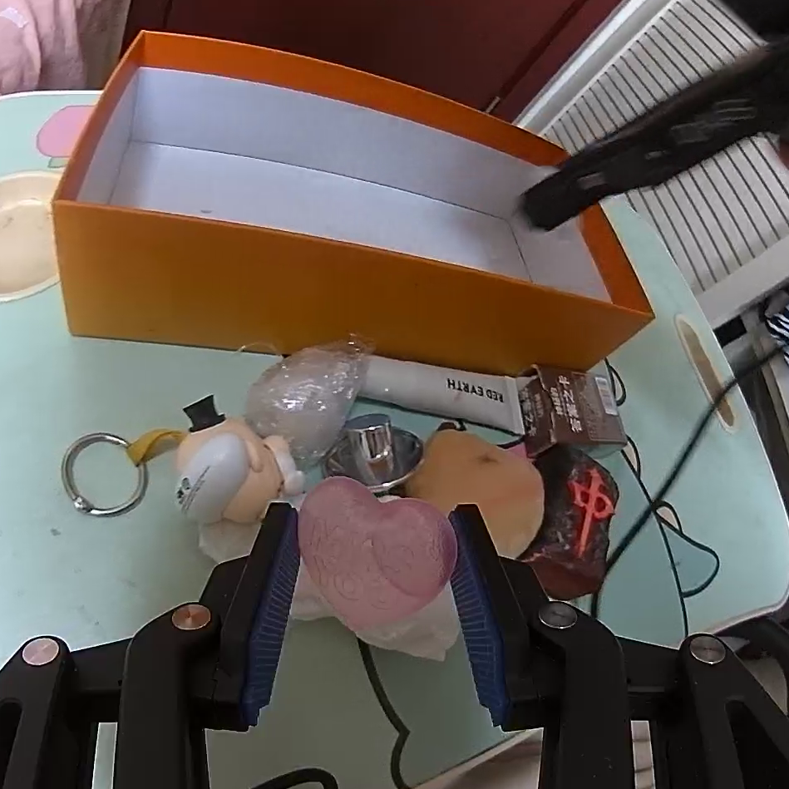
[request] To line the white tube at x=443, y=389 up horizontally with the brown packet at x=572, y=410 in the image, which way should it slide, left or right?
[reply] Right
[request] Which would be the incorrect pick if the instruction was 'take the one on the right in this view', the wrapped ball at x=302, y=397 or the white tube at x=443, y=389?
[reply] The wrapped ball
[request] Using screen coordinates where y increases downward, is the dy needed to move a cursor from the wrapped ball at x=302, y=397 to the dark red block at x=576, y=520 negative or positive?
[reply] Positive
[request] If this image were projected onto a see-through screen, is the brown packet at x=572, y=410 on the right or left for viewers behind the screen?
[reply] Left
